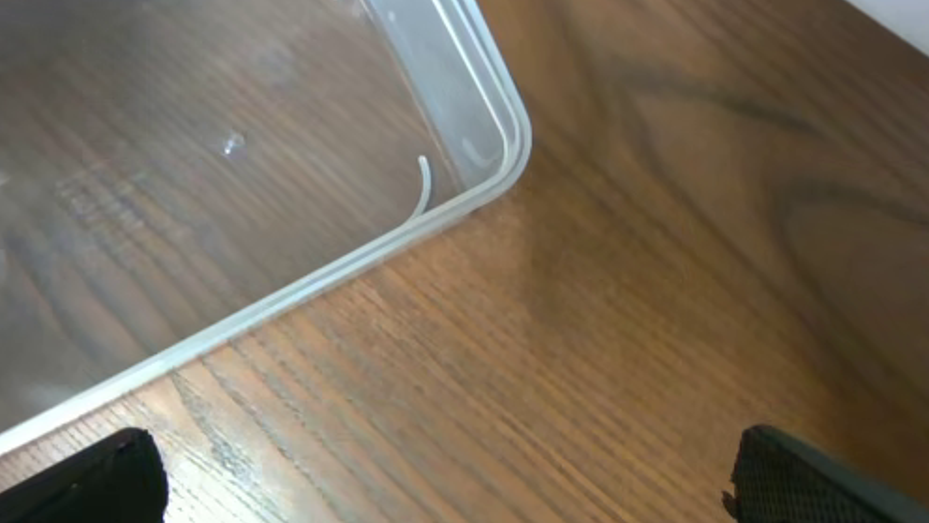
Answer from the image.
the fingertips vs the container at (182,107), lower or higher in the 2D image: Lower
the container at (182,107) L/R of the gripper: Left
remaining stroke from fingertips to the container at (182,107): 21.3 centimetres
